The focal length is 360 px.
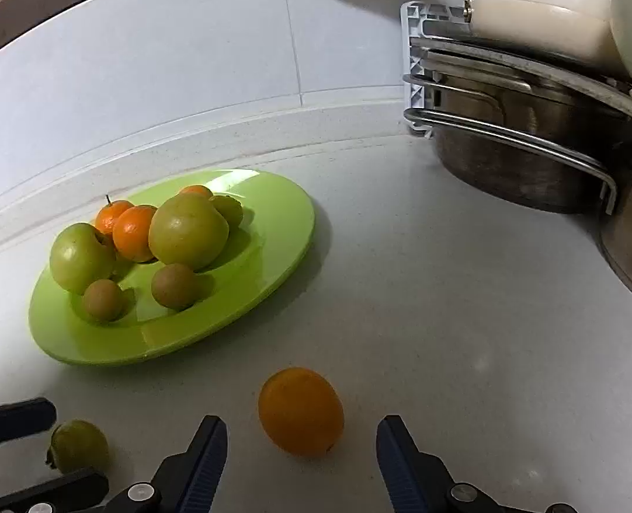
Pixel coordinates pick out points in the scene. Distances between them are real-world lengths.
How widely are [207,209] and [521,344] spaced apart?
0.625ft

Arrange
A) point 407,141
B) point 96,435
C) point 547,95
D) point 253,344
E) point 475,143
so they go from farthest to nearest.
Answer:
point 407,141 → point 475,143 → point 547,95 → point 253,344 → point 96,435

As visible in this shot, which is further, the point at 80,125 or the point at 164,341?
the point at 80,125

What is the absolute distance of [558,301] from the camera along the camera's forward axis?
18.2 centimetres

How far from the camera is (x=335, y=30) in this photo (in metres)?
0.347

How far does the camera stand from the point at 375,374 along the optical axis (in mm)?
156

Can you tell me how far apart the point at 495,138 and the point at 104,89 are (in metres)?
0.384

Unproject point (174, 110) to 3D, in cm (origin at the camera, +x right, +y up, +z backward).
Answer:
(-15.5, 17.2, -36.2)

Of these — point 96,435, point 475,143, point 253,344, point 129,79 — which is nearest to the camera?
point 96,435

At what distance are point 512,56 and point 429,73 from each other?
0.099 metres

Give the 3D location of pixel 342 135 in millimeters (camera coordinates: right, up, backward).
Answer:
(32, 145, -409)

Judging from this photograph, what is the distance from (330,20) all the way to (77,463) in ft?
1.426

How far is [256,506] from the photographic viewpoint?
110mm

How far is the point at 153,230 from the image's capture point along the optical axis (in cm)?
20.7

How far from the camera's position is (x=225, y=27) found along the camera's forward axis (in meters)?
0.322

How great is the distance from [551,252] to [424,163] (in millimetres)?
165

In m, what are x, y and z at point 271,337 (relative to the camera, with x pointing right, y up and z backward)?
(-0.023, -0.041, -0.180)

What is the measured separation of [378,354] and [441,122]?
0.564 ft

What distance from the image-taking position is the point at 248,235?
24.7 cm

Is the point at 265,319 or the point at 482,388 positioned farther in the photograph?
the point at 265,319

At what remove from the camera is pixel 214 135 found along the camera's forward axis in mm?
377

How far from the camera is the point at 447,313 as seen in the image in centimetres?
18.3

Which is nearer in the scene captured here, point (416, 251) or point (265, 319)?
point (265, 319)
